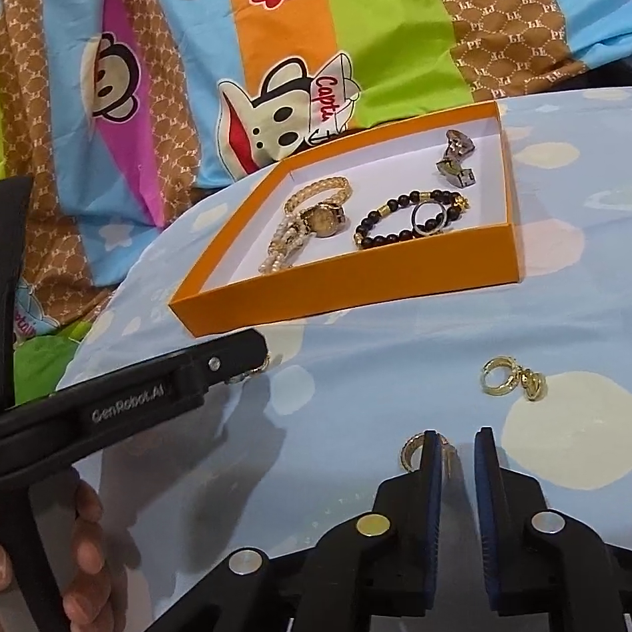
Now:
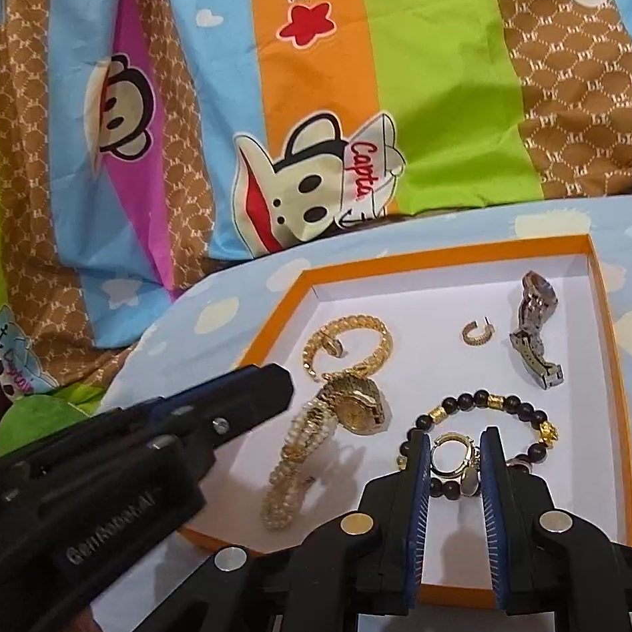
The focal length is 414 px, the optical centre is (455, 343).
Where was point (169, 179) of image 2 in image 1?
[157, 132]
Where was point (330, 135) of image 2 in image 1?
[298, 74]
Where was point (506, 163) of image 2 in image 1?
[442, 79]
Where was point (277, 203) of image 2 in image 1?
[256, 131]
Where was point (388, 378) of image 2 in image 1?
[348, 205]
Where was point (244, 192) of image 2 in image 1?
[227, 127]
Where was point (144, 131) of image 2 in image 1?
[131, 96]
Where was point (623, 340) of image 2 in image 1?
[523, 159]
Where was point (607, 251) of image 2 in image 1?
[518, 121]
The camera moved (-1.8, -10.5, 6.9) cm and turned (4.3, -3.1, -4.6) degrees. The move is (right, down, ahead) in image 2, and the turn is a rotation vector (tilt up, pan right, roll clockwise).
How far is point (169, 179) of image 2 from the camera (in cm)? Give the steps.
Match in image 1: (157, 132)
Lens distortion: too large to triangulate
Depth ≈ 45.9 cm
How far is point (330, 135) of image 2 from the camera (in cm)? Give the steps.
Match in image 1: (298, 74)
Lens distortion: too large to triangulate
Depth ≈ 39.1 cm
